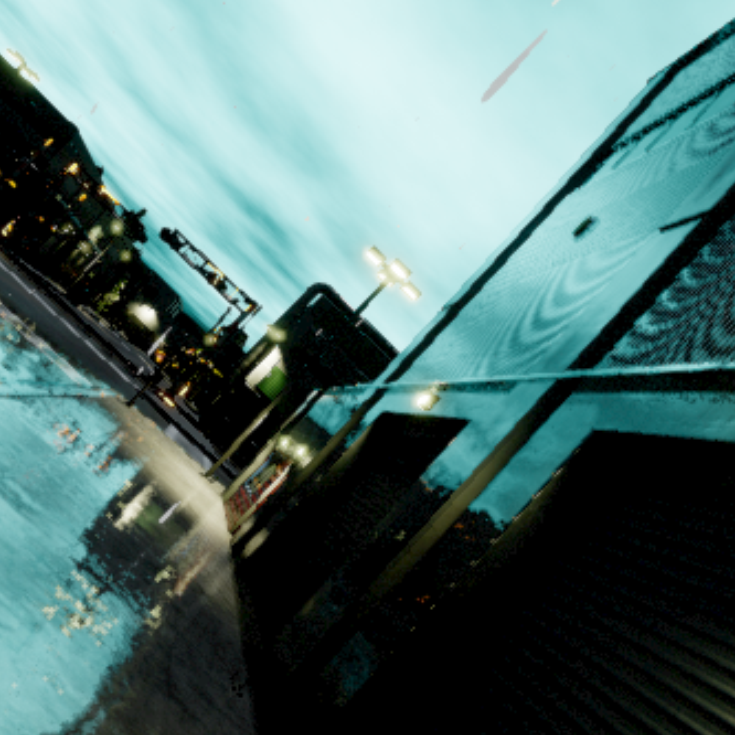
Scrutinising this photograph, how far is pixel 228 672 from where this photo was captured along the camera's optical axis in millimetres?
7575

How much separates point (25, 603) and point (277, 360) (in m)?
53.5

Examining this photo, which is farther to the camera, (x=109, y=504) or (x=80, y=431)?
(x=80, y=431)

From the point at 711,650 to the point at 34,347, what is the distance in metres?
19.8

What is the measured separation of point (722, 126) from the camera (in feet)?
38.3

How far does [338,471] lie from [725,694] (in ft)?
35.2

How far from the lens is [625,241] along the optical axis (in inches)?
431

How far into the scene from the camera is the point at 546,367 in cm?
872

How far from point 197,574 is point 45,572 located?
4.86 metres

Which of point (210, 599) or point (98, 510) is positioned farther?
point (210, 599)

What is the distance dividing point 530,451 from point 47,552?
504cm

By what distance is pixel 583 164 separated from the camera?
17.2 metres

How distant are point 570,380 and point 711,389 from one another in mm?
1956

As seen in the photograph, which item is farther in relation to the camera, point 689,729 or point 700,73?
point 700,73

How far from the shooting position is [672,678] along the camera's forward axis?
14.7 ft

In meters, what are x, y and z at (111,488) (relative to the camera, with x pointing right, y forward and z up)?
(-4.14, 10.79, -1.97)

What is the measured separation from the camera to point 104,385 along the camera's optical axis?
88.9 ft

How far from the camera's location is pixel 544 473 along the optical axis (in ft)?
23.4

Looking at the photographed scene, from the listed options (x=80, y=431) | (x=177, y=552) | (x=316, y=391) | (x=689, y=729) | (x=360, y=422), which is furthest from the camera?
(x=316, y=391)

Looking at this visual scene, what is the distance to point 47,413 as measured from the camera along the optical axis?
465 inches

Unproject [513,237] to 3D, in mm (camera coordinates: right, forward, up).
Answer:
(3187, 17061, 2868)

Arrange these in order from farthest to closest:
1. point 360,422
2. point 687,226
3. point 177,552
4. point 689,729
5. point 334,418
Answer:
point 334,418
point 360,422
point 177,552
point 687,226
point 689,729

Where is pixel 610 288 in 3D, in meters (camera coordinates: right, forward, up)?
(2.87, 9.19, 0.90)
